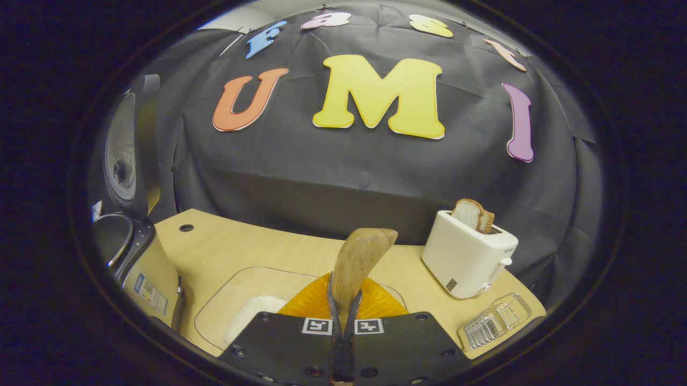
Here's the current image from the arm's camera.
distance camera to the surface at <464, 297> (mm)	244
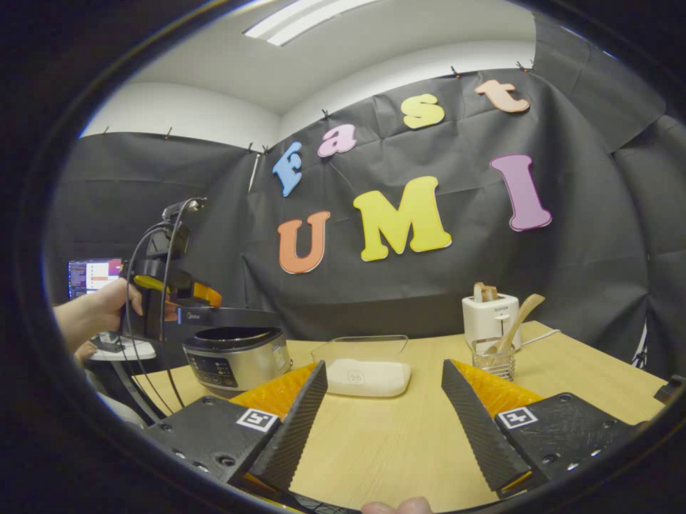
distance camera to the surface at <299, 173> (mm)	1207
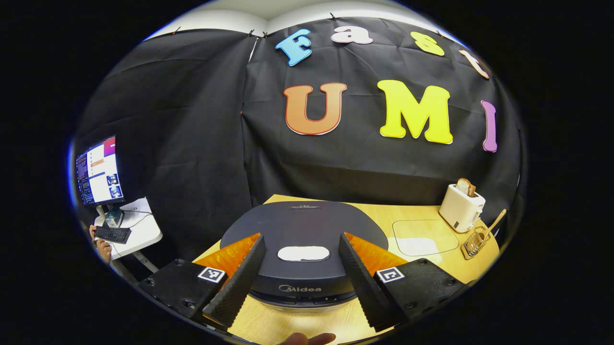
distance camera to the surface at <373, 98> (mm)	498
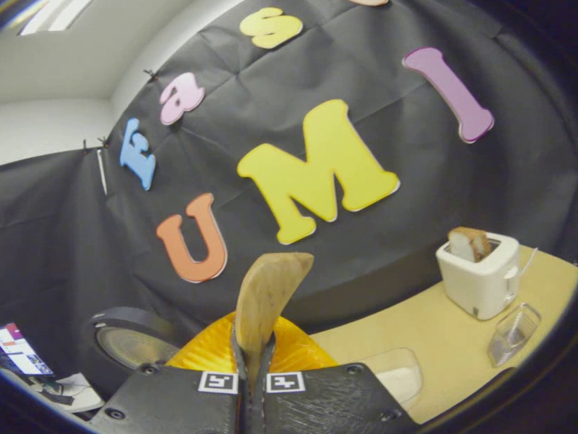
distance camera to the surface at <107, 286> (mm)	731
